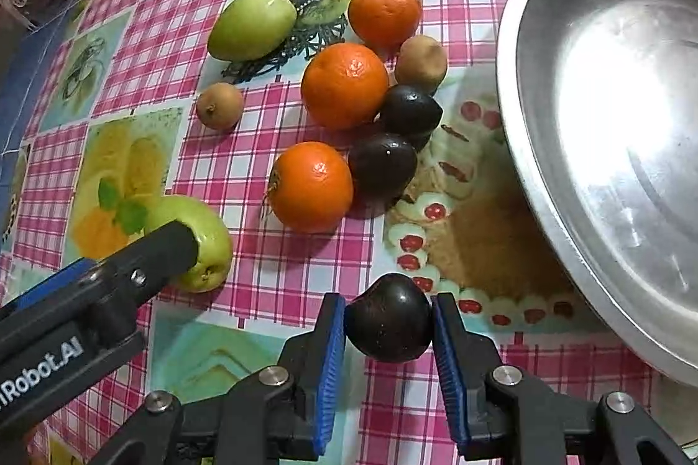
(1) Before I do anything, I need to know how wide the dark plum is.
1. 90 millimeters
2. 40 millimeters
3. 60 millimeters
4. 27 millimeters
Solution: 4. 27 millimeters
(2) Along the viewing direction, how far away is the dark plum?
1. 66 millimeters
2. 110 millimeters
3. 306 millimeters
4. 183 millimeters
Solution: 2. 110 millimeters
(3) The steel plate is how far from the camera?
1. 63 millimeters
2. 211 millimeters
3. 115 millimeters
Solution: 3. 115 millimeters
